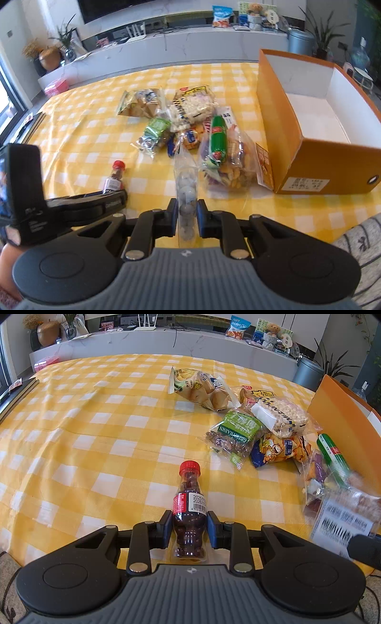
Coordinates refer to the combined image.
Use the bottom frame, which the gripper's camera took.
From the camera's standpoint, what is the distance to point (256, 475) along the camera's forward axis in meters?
0.215

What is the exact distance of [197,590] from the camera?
0.050 metres

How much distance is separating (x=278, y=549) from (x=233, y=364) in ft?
1.761

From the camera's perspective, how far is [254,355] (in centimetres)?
127.9

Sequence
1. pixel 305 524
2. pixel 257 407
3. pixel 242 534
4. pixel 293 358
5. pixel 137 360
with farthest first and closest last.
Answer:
pixel 293 358
pixel 137 360
pixel 257 407
pixel 305 524
pixel 242 534

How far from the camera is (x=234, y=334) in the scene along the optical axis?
1.264m

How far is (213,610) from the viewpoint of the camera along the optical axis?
0.041 meters

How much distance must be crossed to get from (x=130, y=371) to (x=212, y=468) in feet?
1.072

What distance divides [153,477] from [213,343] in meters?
1.561

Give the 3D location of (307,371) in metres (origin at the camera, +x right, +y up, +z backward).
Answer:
(1.008, 0.892, -1.114)

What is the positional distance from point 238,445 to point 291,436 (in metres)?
0.075

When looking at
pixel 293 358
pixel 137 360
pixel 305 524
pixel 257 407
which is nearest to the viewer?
pixel 305 524

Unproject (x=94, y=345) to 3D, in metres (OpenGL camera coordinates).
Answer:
(-0.969, 1.277, -1.222)

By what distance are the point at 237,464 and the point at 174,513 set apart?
0.108 meters

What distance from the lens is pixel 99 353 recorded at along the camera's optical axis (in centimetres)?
130.8

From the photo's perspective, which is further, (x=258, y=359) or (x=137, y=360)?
(x=258, y=359)

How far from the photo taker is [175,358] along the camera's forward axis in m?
0.427

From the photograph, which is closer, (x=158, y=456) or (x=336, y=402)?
(x=158, y=456)

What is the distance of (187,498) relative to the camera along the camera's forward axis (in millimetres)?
144

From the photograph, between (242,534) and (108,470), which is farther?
(108,470)

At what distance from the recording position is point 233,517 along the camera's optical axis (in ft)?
0.585

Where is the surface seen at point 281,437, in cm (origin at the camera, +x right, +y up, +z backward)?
(11.7, 4.6, -20.8)

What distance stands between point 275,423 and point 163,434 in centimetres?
14.7
